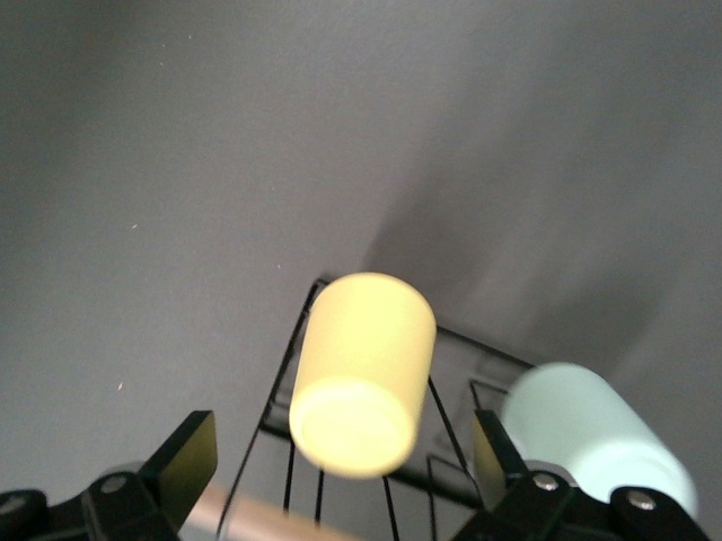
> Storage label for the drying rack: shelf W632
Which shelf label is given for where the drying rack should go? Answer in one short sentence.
The drying rack should go on shelf W632.
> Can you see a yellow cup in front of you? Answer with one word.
Yes
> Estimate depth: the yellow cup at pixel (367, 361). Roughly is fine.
19 cm
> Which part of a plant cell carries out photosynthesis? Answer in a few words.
The chloroplast
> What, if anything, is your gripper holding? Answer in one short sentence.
Your gripper is open and does not seem to be holding anything.
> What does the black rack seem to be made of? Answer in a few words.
Thin metal wire
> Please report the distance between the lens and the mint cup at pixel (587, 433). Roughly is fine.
21 cm
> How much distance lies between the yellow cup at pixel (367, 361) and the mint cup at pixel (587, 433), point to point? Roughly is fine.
11 cm
